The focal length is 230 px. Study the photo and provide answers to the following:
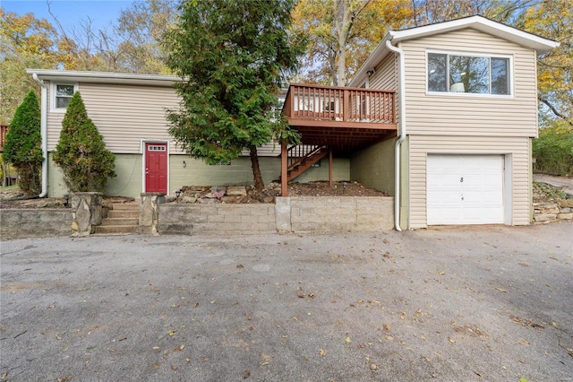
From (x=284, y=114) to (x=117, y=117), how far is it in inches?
245

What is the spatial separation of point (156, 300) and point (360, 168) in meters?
7.46

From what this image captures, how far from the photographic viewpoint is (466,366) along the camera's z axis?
1.82 metres

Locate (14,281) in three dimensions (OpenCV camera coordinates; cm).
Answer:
(-388, 129, 332)

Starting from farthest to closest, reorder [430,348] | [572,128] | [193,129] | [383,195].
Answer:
[572,128], [383,195], [193,129], [430,348]

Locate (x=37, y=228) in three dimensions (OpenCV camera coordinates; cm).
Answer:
(-596, 89, 555)

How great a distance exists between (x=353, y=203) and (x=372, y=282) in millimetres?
3053

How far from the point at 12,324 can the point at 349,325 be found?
3.37 m

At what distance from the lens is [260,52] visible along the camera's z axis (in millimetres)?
5480

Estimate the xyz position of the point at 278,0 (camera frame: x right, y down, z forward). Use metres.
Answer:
(-0.18, -4.57, 5.58)

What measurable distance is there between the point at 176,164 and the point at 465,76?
31.4ft

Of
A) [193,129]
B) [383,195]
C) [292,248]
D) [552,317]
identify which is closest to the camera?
[552,317]

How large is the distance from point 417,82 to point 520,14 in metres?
10.9

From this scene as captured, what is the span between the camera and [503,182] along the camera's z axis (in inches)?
262

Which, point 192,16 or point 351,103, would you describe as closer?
point 192,16

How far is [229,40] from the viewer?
18.5 feet

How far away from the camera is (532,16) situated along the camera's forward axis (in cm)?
1073

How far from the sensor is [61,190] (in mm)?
8039

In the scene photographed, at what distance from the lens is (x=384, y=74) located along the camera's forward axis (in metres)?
7.23

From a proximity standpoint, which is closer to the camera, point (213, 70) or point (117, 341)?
point (117, 341)

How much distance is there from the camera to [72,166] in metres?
7.12

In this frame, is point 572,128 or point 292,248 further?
point 572,128

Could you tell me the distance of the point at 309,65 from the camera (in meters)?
14.8
